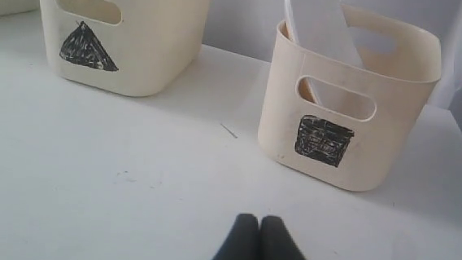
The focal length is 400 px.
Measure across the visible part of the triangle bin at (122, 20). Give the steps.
Real span ≈ 22.8 cm
Edges: (43, 26), (204, 26)
Span in the image = 204 - 43 = 161 px
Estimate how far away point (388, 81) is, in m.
0.383
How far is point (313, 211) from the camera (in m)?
0.407
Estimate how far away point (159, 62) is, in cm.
51.4
